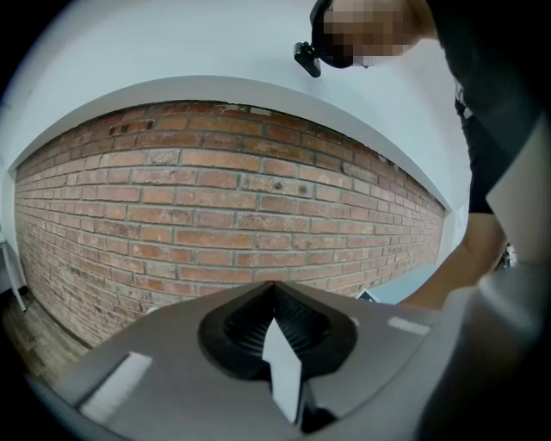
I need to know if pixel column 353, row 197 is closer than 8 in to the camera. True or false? False.
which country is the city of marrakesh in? morocco
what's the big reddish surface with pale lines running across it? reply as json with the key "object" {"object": "brick wall"}
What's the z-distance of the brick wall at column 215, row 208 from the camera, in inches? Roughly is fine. ~14 in.
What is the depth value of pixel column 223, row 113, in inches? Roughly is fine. ~13 in.
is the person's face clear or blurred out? blurred out
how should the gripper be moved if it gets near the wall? go slowly and stop before the tips scrape the rough surface.
